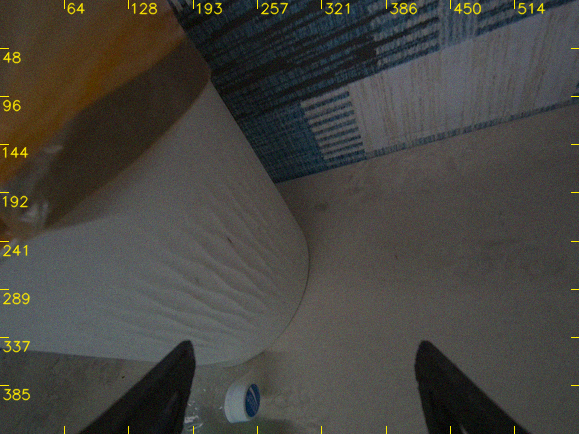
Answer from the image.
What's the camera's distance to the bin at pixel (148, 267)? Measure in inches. 5.8 inches
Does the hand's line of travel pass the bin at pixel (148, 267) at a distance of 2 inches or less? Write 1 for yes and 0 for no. 0
